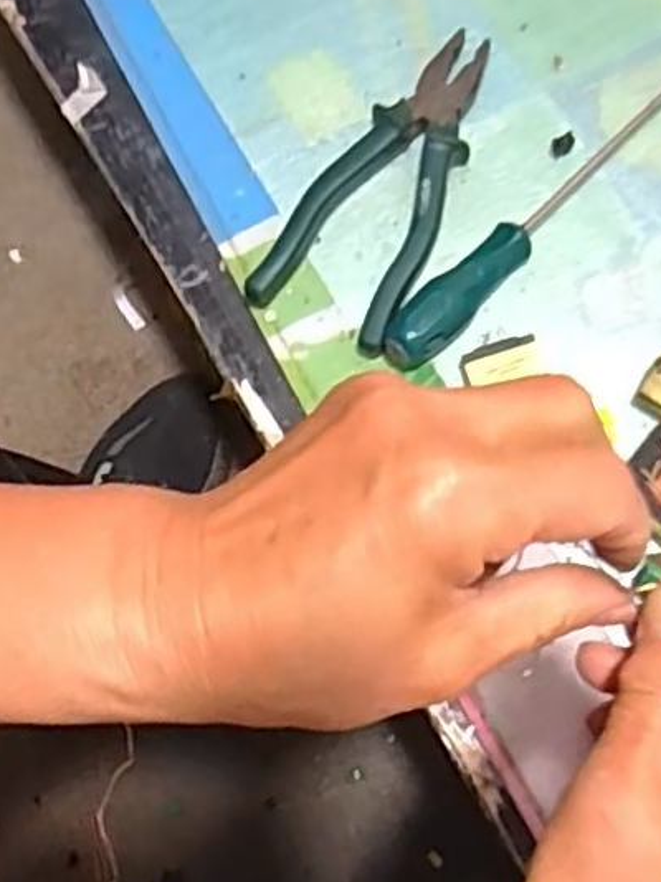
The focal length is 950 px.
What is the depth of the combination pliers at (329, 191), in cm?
52.6
